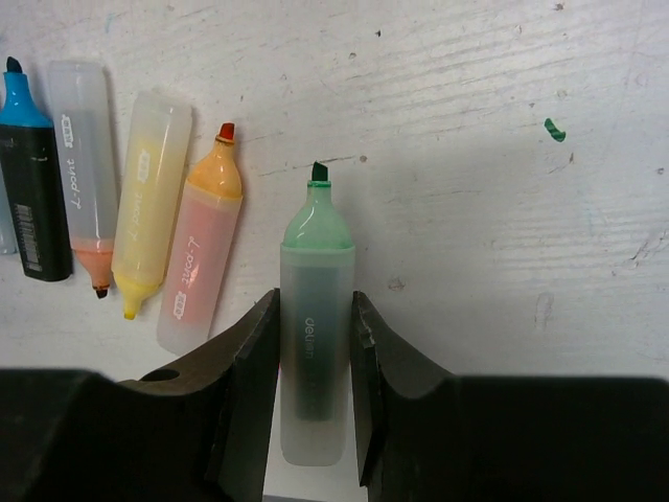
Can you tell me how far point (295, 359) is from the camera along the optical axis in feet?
0.44

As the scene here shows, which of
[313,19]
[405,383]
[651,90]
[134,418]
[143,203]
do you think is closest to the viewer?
[134,418]

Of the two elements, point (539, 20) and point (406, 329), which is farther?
point (406, 329)

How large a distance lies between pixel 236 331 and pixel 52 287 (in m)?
0.17

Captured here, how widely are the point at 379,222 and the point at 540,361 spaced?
0.08m

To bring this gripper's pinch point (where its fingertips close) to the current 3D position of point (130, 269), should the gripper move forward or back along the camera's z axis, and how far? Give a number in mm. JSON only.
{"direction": "forward", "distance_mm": 27}

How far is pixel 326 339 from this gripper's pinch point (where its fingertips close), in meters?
0.02

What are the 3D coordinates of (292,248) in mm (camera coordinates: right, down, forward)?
(-13, -3, 126)

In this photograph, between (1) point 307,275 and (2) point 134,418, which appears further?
(1) point 307,275

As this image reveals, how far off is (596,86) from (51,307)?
262 mm

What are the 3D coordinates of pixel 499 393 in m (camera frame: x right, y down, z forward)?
(0.014, 0.011, 0.034)

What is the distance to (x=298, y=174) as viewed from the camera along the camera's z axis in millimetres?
156

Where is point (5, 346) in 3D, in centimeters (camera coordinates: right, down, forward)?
(-19.4, 5.3, 23.9)

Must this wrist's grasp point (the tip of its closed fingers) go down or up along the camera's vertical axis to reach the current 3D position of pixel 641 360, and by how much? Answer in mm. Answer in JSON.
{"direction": "down", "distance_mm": 18}

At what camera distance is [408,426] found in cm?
4.9

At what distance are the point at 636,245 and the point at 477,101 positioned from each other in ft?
0.22

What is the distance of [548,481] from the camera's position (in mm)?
30

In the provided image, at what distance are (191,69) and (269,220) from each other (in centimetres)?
6.5

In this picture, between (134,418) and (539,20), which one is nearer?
(134,418)

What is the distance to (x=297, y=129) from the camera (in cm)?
15.2

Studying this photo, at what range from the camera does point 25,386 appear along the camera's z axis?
34 mm

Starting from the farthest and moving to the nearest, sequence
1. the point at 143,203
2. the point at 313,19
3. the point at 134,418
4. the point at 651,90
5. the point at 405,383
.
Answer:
1. the point at 143,203
2. the point at 313,19
3. the point at 651,90
4. the point at 405,383
5. the point at 134,418

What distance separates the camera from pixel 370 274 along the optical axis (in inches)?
6.20

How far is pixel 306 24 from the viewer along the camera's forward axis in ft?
0.46

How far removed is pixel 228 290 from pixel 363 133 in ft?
0.29

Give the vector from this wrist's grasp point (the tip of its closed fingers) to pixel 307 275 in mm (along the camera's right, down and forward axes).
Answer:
(-2, -11, -24)

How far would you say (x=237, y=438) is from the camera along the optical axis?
0.241 feet
